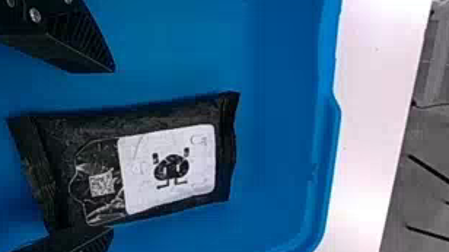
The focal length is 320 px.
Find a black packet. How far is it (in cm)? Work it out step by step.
Position in the image: (124, 165)
Edge pixels: (25, 174), (235, 151)
Size in pixels = √((235 - 25)² + (174 - 151)²) = 211 px
True size ≈ 13.8 cm
Distance = focal length × true size / size in pixels = 320 × 13.8 / 211 = 20.9 cm
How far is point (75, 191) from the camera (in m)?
0.189
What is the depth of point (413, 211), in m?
1.958
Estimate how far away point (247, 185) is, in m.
0.277
